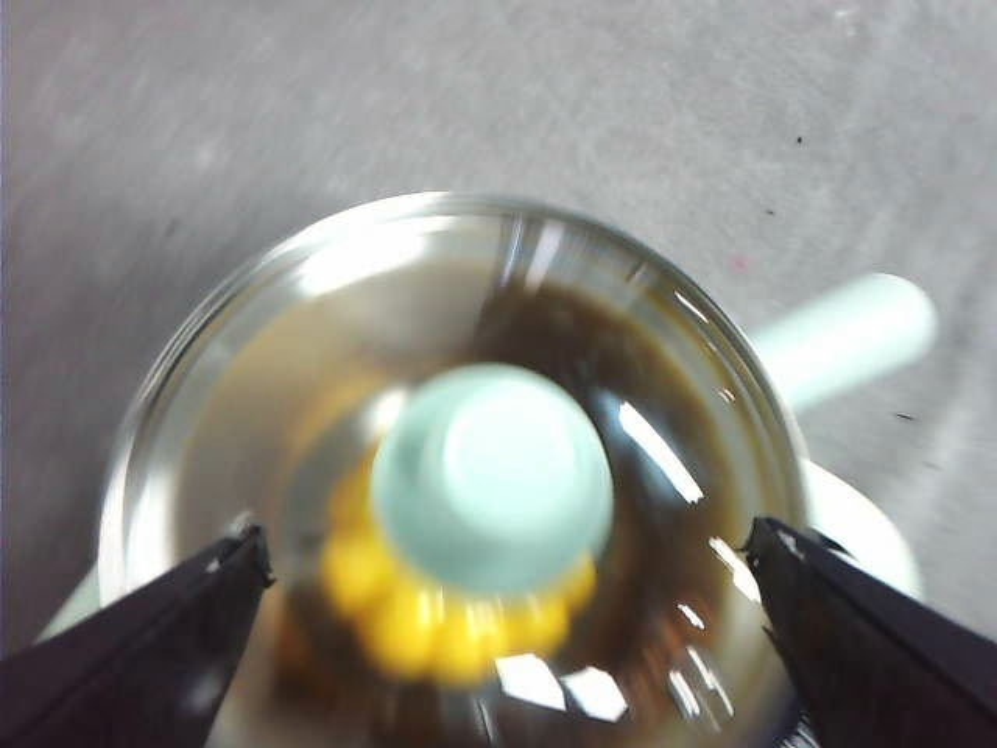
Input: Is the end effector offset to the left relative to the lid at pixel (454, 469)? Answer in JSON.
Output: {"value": false}
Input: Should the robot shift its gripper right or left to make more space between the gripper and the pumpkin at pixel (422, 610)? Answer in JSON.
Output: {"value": "right"}
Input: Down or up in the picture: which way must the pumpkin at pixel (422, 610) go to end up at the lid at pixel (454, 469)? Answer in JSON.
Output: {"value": "up"}
